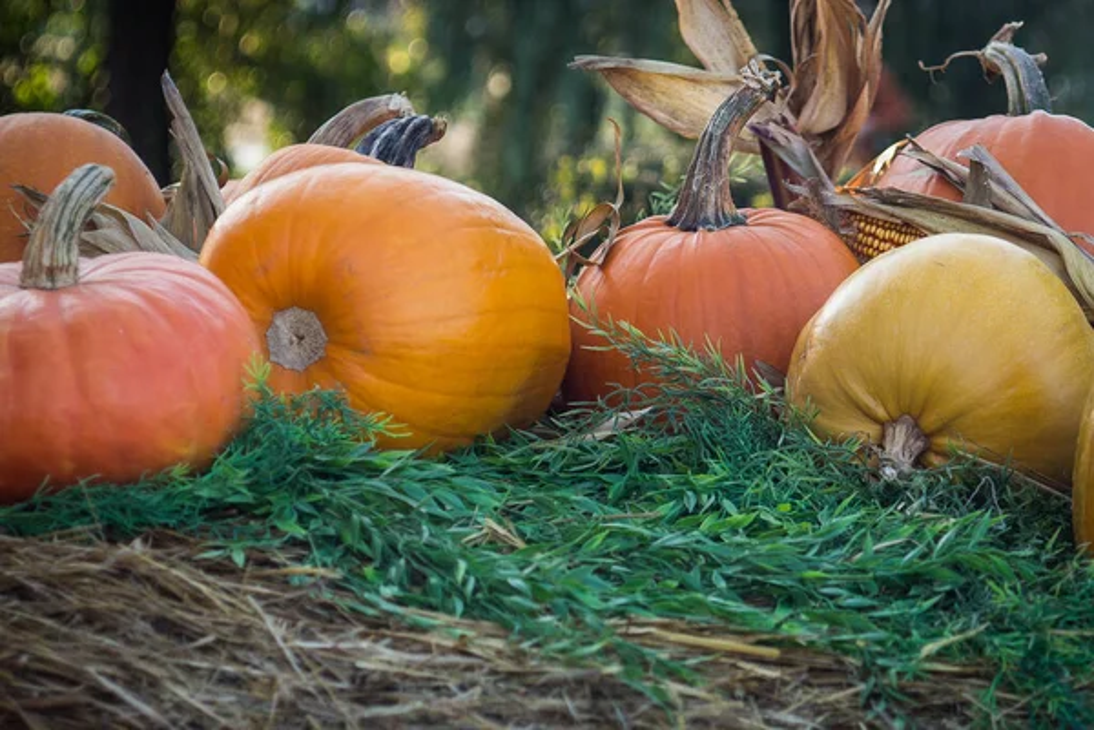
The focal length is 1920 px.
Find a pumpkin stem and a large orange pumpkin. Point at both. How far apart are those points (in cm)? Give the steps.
Pumpkin stem: at (717, 154), depth ~ 157.6 cm
Large orange pumpkin: at (398, 296), depth ~ 139.6 cm
Offset across the image ~ 27.8 cm
Depth offset = 157.6 - 139.6 = 18.0 cm
Distance = sqrt(offset across the image**2 + depth offset**2) = sqrt(27.8**2 + 18.0**2) = 33.1 cm
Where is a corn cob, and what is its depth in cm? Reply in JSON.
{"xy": [876, 234], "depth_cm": 159.0}
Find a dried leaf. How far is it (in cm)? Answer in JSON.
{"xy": [670, 92], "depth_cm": 174.0}
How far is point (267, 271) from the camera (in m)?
1.397
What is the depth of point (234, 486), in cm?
120.8
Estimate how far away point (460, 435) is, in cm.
144.7
